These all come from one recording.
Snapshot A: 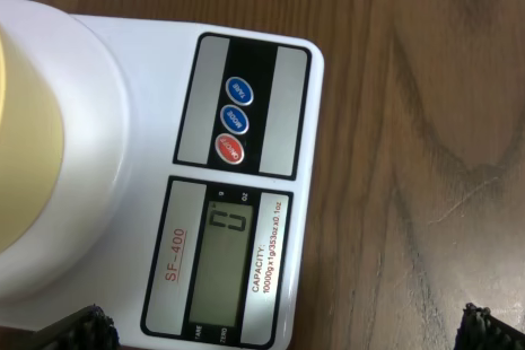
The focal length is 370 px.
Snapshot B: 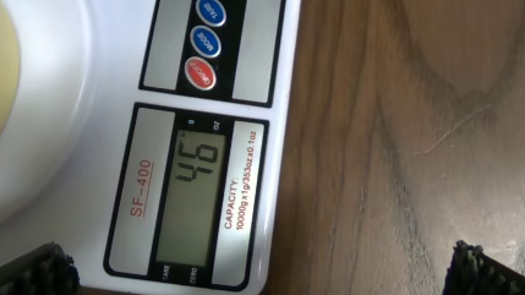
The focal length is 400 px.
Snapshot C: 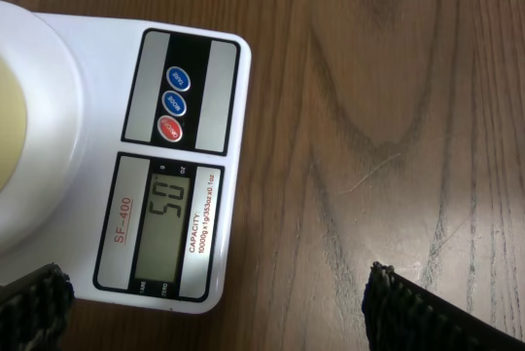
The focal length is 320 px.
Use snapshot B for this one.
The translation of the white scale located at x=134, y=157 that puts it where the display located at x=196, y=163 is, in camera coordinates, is 2.5 centimeters to the right, 0.2 centimeters down and 0.1 centimeters forward.
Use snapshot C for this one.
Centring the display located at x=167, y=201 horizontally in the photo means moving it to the right.
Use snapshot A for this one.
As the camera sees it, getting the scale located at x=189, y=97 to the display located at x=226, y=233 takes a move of 1.9 centimeters to the right, 6.3 centimeters down and 1.1 centimeters back.
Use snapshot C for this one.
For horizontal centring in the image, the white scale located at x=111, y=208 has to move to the right.
